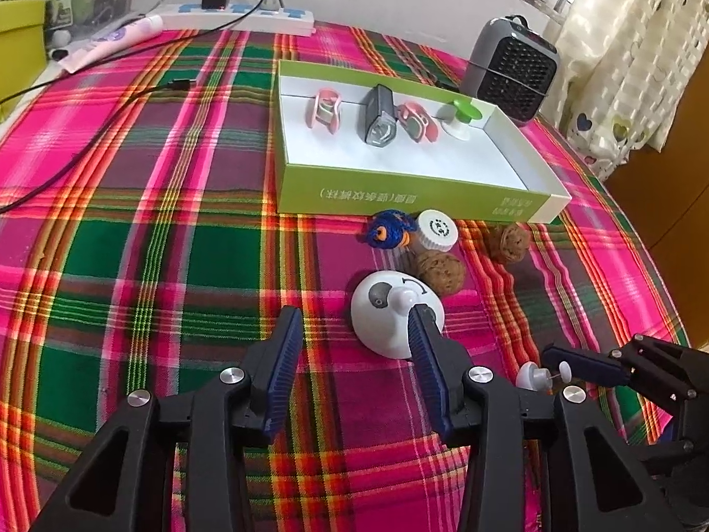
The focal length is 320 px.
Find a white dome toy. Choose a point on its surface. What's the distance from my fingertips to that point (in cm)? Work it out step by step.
Where the fingertips would meet: pixel (354, 315), depth ≈ 13.1 cm
White dome toy: pixel (394, 313), depth ≈ 13.9 cm
Forward = object depth − fingertip depth = 13.9 − 13.1 = 0.8 cm
Right of the fingertips ≈ 1.8 cm
Down from the fingertips ≈ 0.1 cm
Total distance = √(forward² + right² + down²) = √(0.8² + 1.8² + 0.1²) = 2.0 cm
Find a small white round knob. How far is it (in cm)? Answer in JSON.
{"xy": [533, 377], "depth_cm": 13.8}
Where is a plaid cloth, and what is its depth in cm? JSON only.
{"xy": [146, 242], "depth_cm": 14.3}
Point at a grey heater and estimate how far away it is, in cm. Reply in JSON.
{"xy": [512, 78], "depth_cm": 32.5}
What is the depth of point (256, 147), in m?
0.210
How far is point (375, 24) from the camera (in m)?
0.556
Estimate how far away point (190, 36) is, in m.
0.317
